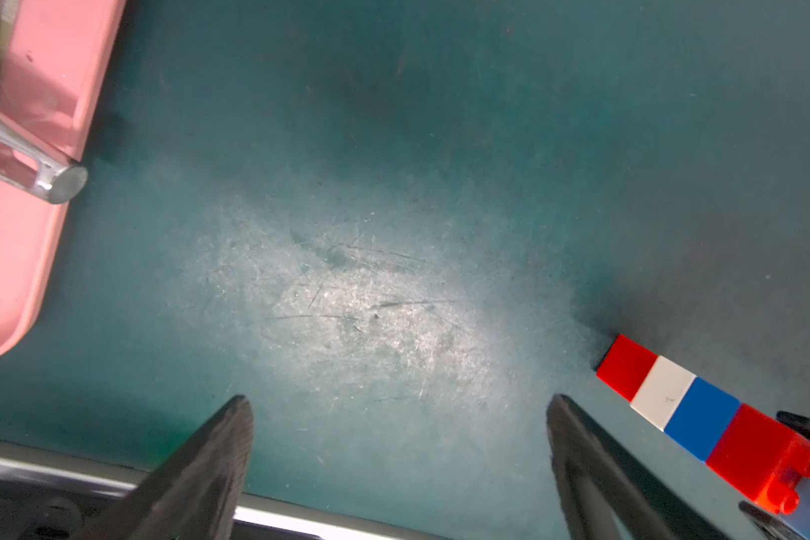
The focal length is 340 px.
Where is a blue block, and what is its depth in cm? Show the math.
Location: (701, 419)
Edge pixels: (684, 447), (719, 389)
Apparent size = sqrt((719 - 684)^2 + (447 - 389)^2) = 68 px
Real size: about 3.2 cm
Depth = focal length * real size / apparent size = 340 * 3.2 / 68 = 16.0 cm
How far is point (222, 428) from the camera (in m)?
0.080
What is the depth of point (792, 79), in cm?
19.7
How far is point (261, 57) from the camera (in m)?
0.150
